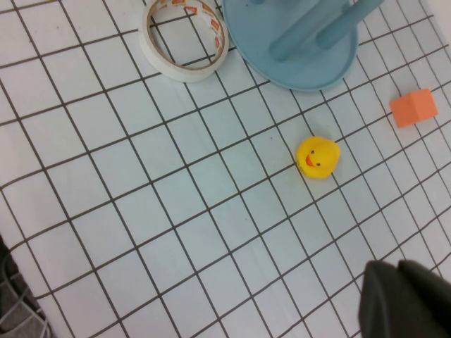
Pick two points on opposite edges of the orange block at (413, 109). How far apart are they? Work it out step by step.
Actual size ≈ 3.7 cm
Edges: (408, 93), (418, 122)
Apparent size = sqrt((418 - 408)^2 + (122 - 93)^2) = 31 px
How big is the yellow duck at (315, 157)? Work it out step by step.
Actual size ≈ 4.7 cm
Edges: (294, 157), (339, 157)
Apparent size = 339 - 294 = 45 px
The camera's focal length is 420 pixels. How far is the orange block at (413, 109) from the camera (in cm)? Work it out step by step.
Depth = focal length * actual size / apparent size = 420 * 3.7 / 31 = 50.1 cm
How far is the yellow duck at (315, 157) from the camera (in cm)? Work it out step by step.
Depth = focal length * actual size / apparent size = 420 * 4.7 / 45 = 43.9 cm
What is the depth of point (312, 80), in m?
0.51
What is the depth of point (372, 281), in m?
0.10
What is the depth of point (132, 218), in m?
0.39
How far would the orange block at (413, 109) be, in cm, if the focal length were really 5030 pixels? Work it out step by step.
Depth = focal length * actual size / apparent size = 5030 * 3.7 / 31 = 600.4 cm
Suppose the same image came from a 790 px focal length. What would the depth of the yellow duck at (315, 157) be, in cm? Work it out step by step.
Depth = focal length * actual size / apparent size = 790 * 4.7 / 45 = 82.5 cm
